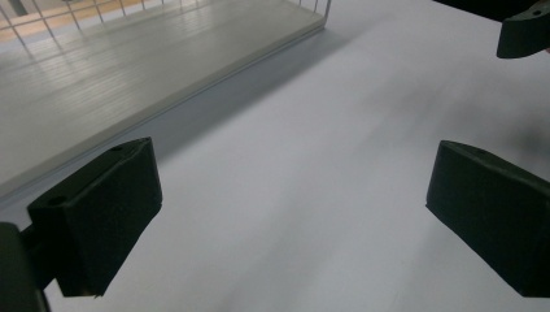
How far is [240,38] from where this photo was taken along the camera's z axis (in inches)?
12.06

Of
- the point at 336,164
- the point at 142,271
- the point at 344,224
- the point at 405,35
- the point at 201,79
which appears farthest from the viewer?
the point at 405,35

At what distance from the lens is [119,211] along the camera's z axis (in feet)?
0.233

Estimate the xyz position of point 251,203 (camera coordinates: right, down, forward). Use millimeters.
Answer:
(-17, 33, 195)

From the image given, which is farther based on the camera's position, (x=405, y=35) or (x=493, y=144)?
(x=405, y=35)

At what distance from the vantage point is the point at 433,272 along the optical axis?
17.4 cm

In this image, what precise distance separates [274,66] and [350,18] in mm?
175

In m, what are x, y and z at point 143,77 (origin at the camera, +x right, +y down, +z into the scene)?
(-0.117, -0.070, 0.250)

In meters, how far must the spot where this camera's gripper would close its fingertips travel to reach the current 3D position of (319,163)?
0.115

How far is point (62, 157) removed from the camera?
0.192m

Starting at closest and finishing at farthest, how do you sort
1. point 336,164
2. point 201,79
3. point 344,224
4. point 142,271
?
1. point 142,271
2. point 344,224
3. point 336,164
4. point 201,79

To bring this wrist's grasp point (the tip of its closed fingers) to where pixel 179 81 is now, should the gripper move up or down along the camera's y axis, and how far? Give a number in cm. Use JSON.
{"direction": "up", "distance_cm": 6.9}

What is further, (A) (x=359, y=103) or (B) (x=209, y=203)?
(A) (x=359, y=103)

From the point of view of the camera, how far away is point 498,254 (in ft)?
0.233

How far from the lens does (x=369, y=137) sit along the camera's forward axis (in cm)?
24.7

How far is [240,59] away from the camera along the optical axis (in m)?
0.280

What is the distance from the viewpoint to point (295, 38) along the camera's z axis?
0.333 metres

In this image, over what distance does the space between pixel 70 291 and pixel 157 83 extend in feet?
0.704

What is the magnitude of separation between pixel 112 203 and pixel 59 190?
0.011 meters

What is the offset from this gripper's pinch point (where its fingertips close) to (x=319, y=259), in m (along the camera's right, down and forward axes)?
(0.018, 0.062, 0.062)

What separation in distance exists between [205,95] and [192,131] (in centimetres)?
4.8

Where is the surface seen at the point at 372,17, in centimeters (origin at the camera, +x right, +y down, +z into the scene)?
(14.3, -20.2, 40.9)

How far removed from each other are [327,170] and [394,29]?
0.284 m

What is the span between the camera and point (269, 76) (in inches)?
11.52

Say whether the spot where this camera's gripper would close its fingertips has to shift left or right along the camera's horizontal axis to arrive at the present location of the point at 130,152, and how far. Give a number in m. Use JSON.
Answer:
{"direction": "left", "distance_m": 0.050}

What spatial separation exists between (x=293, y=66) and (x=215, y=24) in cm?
10.5

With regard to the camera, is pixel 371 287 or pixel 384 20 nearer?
pixel 371 287
